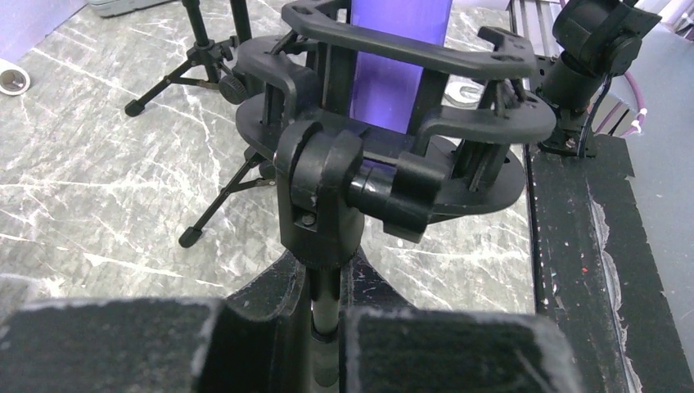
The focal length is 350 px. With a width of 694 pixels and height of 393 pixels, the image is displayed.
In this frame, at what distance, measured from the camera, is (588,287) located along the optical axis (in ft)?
1.121

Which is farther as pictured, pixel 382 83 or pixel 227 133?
pixel 227 133

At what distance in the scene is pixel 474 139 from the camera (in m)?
0.087

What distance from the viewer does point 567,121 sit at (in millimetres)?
451

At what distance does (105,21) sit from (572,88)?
2.280 ft

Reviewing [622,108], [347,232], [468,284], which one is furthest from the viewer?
[622,108]

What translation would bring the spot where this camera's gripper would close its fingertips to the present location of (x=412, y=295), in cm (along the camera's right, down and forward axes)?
(6.8, 7.4, 18.2)

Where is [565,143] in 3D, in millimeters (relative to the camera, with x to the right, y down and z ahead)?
(272, -68, 436)

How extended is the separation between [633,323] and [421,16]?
36.2 cm

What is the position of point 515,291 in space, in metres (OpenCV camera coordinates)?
(0.163, 0.090, 0.338)

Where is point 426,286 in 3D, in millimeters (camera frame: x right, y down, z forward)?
(77, 83, 337)

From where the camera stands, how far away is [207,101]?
46.8 cm

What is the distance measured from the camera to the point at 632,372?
0.296m

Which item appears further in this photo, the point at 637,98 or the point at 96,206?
the point at 637,98

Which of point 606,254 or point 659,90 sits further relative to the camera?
point 659,90

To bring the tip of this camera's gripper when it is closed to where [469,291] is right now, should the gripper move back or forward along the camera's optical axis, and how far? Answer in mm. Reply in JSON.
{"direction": "forward", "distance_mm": 187}

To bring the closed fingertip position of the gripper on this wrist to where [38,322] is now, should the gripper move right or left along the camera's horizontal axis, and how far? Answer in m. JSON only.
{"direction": "left", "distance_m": 0.024}

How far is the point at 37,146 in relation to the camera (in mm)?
411

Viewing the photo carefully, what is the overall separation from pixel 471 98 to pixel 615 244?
0.810 feet

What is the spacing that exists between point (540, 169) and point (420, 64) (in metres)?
0.401

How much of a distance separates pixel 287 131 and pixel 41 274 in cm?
37.8

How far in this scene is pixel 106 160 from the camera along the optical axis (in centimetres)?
40.4

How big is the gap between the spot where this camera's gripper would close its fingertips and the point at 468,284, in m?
0.237

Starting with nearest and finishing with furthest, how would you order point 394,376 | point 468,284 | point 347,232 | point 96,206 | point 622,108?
point 394,376, point 347,232, point 468,284, point 96,206, point 622,108

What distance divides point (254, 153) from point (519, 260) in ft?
0.929

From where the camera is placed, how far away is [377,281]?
93mm

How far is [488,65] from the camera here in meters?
0.087
